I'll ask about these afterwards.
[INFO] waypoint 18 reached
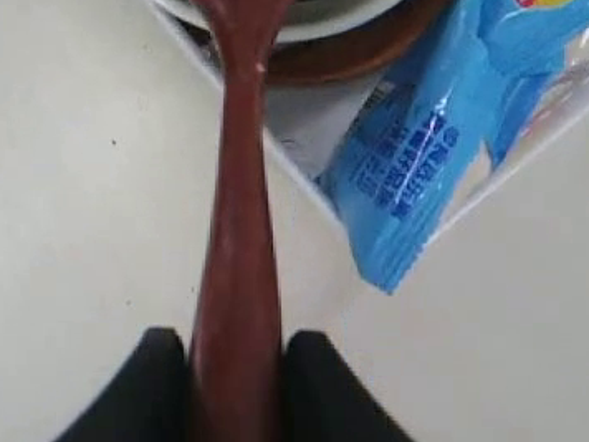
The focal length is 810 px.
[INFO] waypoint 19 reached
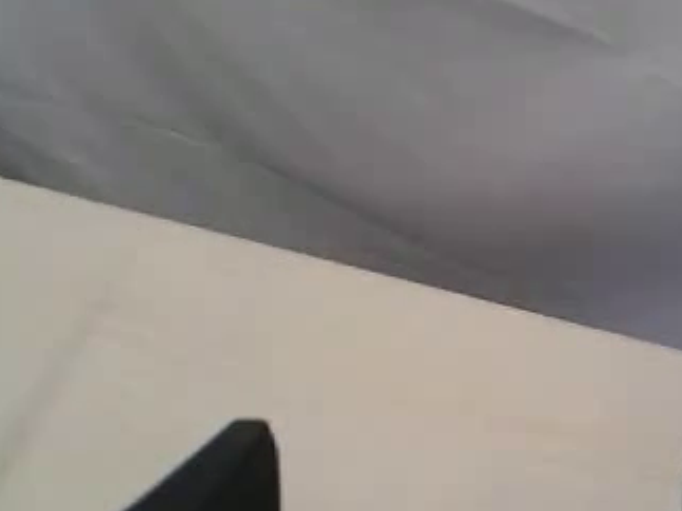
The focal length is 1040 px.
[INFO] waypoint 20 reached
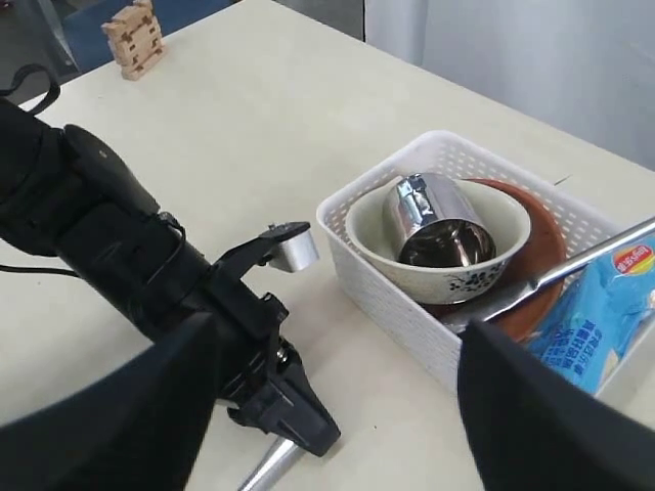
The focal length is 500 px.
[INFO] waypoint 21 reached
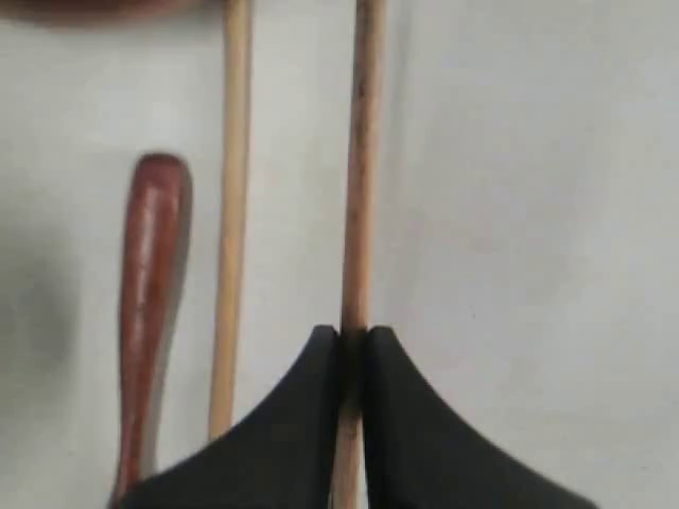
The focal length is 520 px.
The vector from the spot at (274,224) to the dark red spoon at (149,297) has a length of 4.3 cm.
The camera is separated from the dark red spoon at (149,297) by 15.6 cm.
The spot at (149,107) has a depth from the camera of 15.3 cm.
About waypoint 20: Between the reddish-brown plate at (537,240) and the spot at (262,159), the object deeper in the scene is the spot at (262,159).
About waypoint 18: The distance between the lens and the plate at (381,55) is 30.9 cm.
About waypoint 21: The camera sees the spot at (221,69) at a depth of 15.0 cm.
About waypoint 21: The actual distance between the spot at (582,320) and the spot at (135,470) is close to 15.6 cm.
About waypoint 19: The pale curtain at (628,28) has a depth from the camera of 47.6 cm.
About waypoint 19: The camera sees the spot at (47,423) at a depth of 33.5 cm.
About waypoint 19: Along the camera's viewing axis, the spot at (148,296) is 35.7 cm out.
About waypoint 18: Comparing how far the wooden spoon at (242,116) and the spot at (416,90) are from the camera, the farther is the spot at (416,90).
